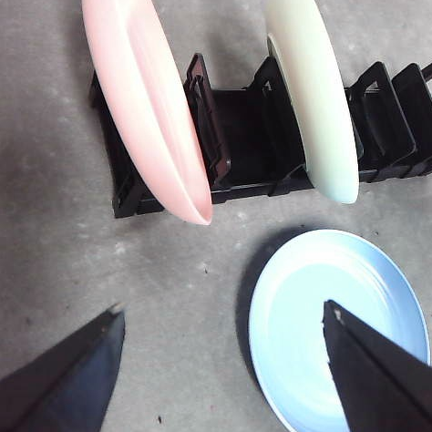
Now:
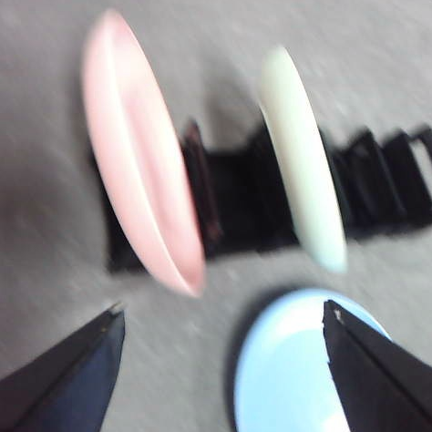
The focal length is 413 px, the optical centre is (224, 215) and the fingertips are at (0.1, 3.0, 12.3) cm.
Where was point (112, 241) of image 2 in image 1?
[119, 182]
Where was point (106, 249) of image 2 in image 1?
[113, 190]
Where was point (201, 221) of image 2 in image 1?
[209, 162]
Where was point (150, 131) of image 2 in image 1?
[152, 64]
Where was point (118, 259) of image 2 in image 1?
[126, 200]
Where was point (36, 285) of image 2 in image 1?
[43, 226]
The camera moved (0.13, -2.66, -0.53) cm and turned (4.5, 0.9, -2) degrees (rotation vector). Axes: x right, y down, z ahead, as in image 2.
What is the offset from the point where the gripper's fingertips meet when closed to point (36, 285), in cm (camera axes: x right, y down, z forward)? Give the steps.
Match in image 1: (43, 226)
Lens distortion: small
With the camera's turn undone = (43, 226) rotated by (-4.5, -0.9, 2) degrees = (34, 252)
Parallax in y = 252 − 285 = -33 px
Pixels from centre = 252 − 215 = 37 px
Depth = (focal length × move down − pixels from centre × move ahead) / parallax = (413 × (-2.66) − 37 × (-0.53)) / (-33) = (-1098.58 − (-19.61)) / (-33) = -1078.97 / (-33) = 32.7 cm
Right of the camera = (x − centre x) × depth / focal length = (36 − 224) × 32.7 / 413 = -14.9 cm
Down from the camera = (y − centre y) × depth / focal length = (285 − 215) × 32.7 / 413 = 5.5 cm
Offset = (right, down, depth) − fingertips = (-14.9, 5.5, 32.7) − (0.1, 3.0, 12.3) = (-15.0, 2.5, 20.4) cm
Would closing now pinch that exact spot? no
